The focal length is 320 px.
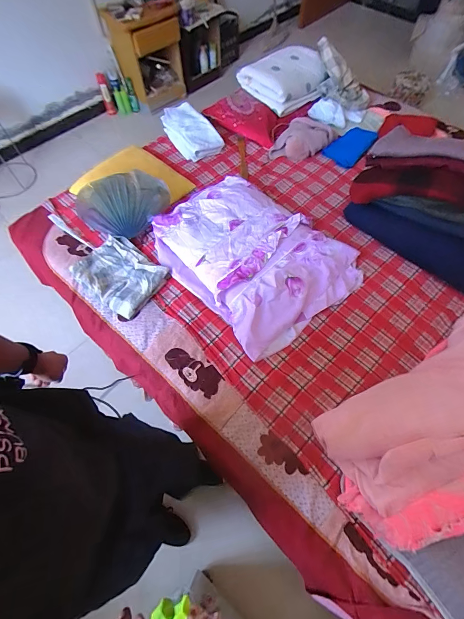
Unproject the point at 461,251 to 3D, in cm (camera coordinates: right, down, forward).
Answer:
(82.9, -21.1, 115.4)

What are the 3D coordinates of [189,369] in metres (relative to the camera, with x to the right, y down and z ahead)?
(-0.135, 0.192, 1.026)

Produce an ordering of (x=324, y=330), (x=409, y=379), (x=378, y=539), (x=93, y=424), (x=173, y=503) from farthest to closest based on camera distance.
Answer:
(x=173, y=503), (x=324, y=330), (x=409, y=379), (x=378, y=539), (x=93, y=424)

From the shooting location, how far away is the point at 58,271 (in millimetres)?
1221

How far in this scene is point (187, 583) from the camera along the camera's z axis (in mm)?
1145

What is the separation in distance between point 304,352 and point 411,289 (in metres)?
0.482

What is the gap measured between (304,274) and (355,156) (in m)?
0.833

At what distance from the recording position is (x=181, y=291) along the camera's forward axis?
45.64 inches

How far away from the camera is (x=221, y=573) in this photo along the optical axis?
1.164m

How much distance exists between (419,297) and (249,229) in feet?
2.157

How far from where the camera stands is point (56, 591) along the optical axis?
441 mm

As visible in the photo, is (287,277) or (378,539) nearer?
(378,539)

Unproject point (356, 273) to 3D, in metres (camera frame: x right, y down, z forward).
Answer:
(0.459, -0.133, 1.179)

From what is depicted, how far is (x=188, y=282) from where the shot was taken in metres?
1.167

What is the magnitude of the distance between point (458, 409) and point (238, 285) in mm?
717

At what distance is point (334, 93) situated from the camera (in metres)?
1.719

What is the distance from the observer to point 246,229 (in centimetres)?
118.2

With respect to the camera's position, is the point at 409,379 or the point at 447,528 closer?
the point at 447,528

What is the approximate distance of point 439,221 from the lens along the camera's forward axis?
1.148 m

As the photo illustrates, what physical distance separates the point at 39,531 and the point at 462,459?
0.944 m

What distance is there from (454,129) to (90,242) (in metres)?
1.871

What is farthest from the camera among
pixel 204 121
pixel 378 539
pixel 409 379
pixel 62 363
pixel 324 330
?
pixel 204 121

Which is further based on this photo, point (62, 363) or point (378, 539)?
point (378, 539)
